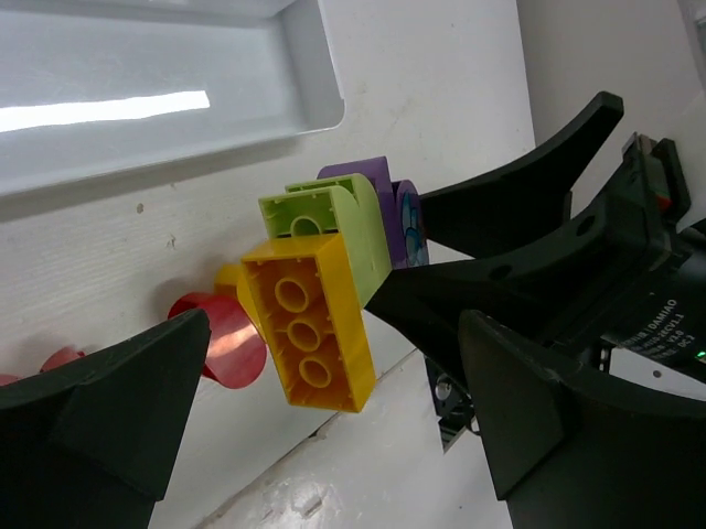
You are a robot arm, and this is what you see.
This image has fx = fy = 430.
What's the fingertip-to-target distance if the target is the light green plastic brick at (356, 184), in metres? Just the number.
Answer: 0.053
